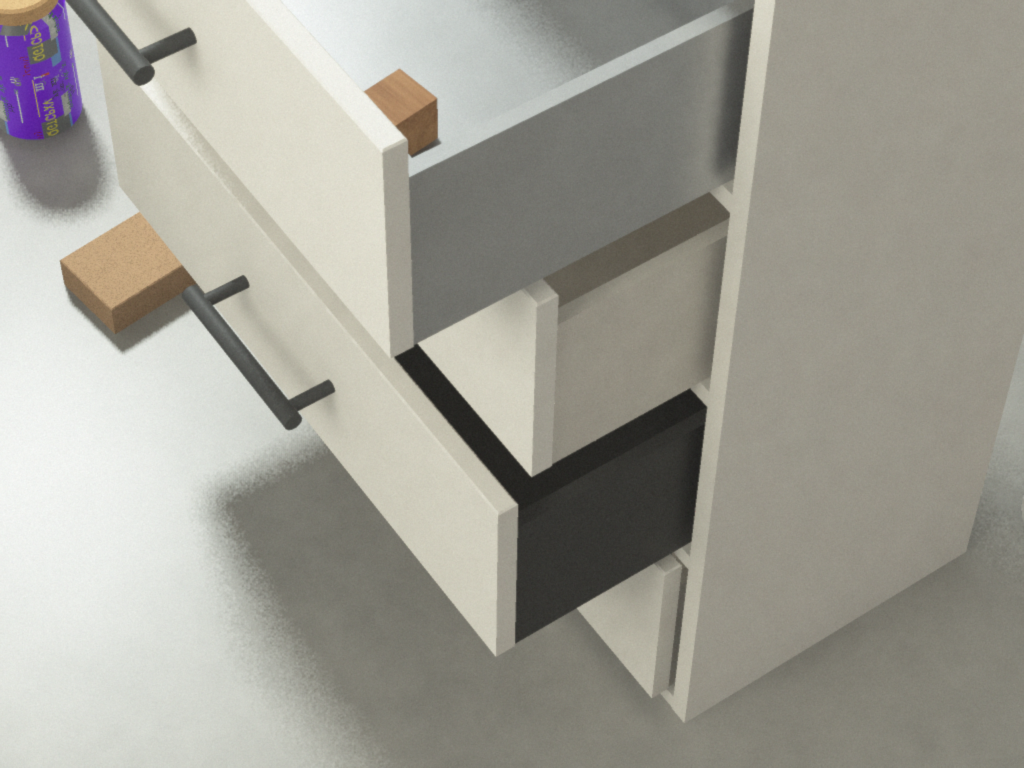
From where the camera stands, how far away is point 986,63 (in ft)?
3.95

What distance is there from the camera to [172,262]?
1.71 m

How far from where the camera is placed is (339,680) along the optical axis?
5.050 ft

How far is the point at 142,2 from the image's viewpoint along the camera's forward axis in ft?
3.87

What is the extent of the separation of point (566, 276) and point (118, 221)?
20.69 inches

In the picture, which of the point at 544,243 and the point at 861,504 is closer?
the point at 544,243

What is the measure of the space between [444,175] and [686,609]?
0.46 metres

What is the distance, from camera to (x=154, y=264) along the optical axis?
5.594ft

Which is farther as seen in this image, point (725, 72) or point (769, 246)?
point (769, 246)

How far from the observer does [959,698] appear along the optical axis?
1537 millimetres

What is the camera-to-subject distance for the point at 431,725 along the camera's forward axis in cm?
152.1

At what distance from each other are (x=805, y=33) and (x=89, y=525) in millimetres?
683

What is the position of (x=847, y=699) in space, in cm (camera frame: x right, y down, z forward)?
(20.0, 18.8, 153.5)

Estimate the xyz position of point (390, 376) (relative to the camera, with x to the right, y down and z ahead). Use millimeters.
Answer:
(-62, -4, 1313)

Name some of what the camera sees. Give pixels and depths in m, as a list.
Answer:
- box (125, 273): 1.700 m

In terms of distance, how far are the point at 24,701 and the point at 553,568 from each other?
0.38m

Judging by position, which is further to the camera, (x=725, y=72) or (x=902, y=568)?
(x=902, y=568)

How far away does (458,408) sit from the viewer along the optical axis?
1.46 m
